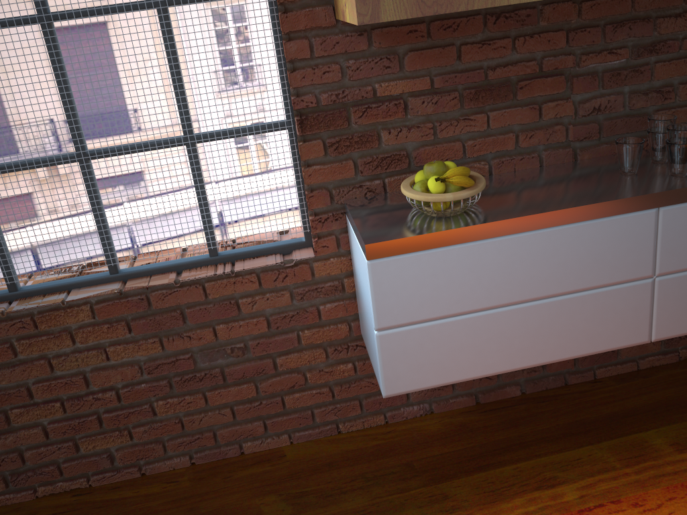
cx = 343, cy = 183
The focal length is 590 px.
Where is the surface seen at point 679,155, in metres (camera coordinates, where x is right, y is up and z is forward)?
(0.92, 0.08, 1.63)

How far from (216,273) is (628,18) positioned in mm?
1480

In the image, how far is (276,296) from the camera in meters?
1.88

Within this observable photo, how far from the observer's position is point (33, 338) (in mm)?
1801

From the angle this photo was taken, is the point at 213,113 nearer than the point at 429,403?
No

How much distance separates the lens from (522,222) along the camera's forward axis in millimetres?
1542

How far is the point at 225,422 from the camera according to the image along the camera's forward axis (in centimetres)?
199

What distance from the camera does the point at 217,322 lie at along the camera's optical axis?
1.89 meters

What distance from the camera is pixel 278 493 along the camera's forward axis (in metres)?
1.87

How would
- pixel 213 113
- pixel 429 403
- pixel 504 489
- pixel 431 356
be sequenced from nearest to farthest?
1. pixel 431 356
2. pixel 504 489
3. pixel 429 403
4. pixel 213 113

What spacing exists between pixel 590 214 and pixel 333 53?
2.70 feet

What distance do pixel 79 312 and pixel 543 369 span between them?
160 cm

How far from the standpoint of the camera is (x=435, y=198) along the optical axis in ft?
5.09

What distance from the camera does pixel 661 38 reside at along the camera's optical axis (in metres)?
1.82

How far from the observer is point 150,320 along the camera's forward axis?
1.84 meters

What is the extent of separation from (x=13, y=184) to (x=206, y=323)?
3.82 meters

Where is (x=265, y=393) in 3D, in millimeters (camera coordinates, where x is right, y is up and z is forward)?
(-262, -704, 1979)

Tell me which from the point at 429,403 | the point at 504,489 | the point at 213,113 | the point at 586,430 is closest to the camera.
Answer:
the point at 504,489

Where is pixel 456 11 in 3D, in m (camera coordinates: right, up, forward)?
(0.26, 0.39, 1.35)

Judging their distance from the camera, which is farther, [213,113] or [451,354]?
[213,113]

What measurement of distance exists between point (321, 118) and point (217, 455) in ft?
4.01

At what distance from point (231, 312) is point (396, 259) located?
64 centimetres

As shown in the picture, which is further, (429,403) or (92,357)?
(429,403)
